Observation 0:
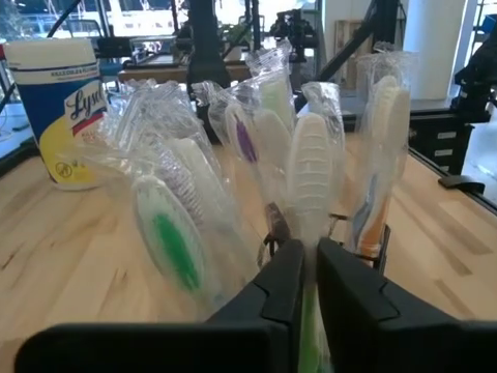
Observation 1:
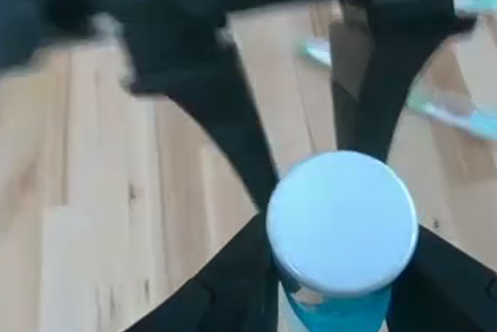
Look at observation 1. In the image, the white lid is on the right.
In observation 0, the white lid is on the left.
